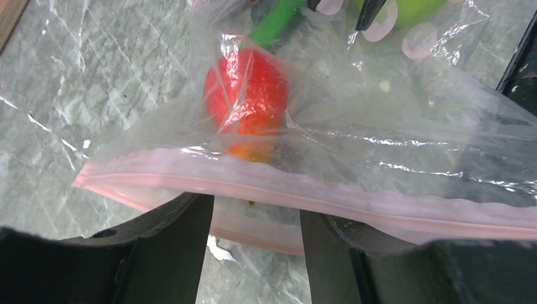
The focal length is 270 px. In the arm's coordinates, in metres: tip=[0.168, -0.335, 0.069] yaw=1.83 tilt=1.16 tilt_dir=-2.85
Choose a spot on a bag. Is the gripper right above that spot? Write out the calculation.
Bag: pixel (344, 126)
Spot straight below the gripper: (264, 197)
Error right in the image ≈ 0.060 m
Error up in the image ≈ 0.053 m
Image right, in the arm's axes = (cos(yaw), sin(yaw)) = (cos(1.83), sin(1.83)) = (-0.256, 0.967)
Image up, in the arm's axes = (-sin(yaw), cos(yaw)) = (-0.967, -0.256)
Move = error right × image right + error up × image up = 0.060 × (-0.256, 0.967) + 0.053 × (-0.967, -0.256) = (-0.067, 0.044) m
Goal = tip + move = (0.168, -0.335) + (-0.067, 0.044) = (0.101, -0.291) m
Length of the move = √((-0.067)² + 0.044²) = 0.080 m
Lined up (within 0.02 m)? 0.080 ≥ 0.02, so no
